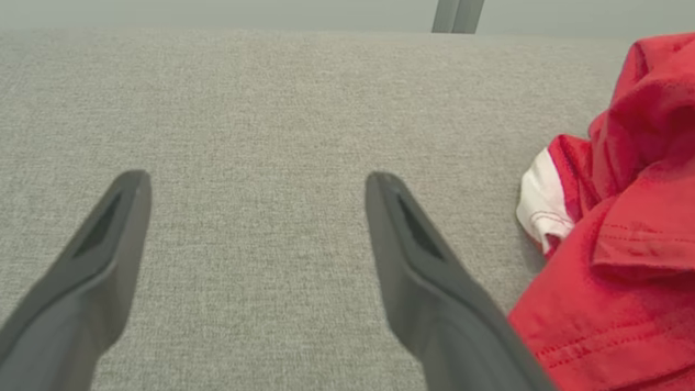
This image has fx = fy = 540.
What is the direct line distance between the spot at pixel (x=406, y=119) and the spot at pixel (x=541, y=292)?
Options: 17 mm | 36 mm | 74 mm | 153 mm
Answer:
153 mm
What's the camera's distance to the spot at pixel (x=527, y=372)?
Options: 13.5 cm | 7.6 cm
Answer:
7.6 cm
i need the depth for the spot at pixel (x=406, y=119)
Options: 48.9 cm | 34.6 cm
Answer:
34.6 cm
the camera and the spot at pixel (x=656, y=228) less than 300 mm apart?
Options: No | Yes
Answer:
Yes
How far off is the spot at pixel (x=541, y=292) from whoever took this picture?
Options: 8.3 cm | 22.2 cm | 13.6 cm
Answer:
22.2 cm
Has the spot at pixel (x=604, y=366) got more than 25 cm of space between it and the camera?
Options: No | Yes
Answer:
No
